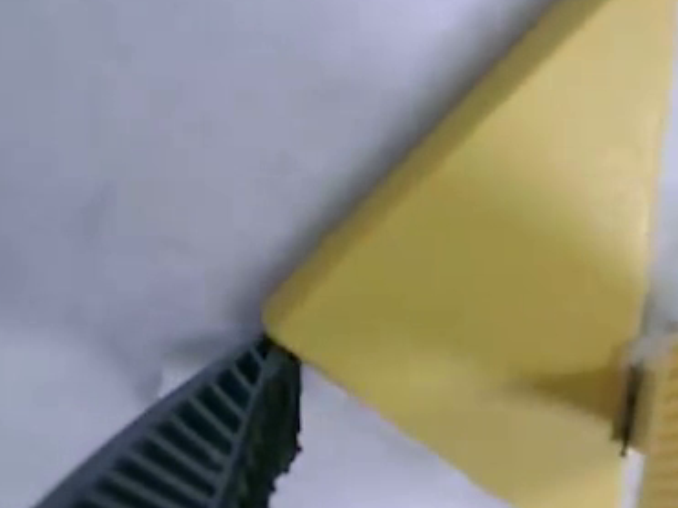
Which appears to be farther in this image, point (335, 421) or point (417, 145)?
point (335, 421)

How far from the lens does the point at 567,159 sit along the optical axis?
10.1cm

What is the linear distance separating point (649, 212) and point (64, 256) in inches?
3.07

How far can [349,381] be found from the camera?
11.8 centimetres

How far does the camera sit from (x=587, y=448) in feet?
0.405

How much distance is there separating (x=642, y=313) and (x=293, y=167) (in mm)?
54

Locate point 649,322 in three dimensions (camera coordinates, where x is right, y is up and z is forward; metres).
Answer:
(0.045, -0.010, 0.119)

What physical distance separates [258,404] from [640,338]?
5.4 centimetres

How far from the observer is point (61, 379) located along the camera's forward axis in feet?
0.407

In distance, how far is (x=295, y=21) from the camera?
0.098m

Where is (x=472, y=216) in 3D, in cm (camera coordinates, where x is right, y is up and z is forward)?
(1.7, 0.5, 10.6)

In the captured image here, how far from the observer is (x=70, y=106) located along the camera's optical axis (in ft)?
0.338

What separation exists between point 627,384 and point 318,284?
46 mm

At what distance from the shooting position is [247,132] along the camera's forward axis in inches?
4.12

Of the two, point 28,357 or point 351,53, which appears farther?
point 28,357

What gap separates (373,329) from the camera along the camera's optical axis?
115 millimetres

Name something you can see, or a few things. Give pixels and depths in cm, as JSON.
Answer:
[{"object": "yellow triangle", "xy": [516, 262], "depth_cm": 10.9}]
